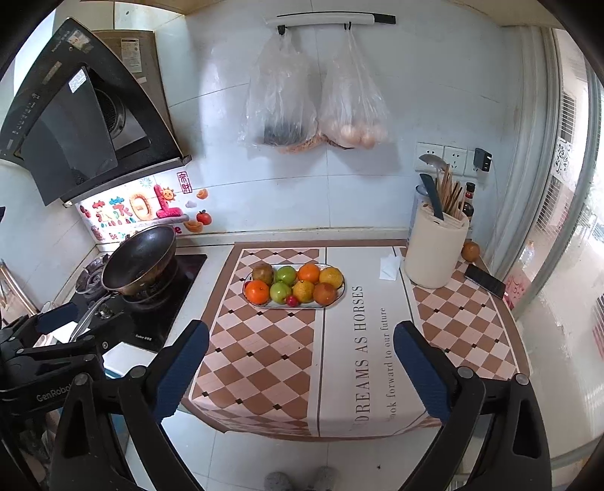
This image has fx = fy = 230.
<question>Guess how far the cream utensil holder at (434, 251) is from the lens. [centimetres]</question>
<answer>51.2 cm</answer>
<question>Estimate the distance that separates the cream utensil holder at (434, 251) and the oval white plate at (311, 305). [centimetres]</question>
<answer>34.3 cm</answer>
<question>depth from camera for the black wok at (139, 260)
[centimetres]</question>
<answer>69.7 cm</answer>
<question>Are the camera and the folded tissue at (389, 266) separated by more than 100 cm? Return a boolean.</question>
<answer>false</answer>
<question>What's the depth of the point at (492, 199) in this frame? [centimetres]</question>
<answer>60.3 cm</answer>
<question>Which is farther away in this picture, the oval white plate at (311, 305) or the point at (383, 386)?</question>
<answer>the oval white plate at (311, 305)</answer>
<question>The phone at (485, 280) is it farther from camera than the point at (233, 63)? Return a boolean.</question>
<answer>true</answer>
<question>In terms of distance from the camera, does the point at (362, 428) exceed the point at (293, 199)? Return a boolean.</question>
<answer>false</answer>
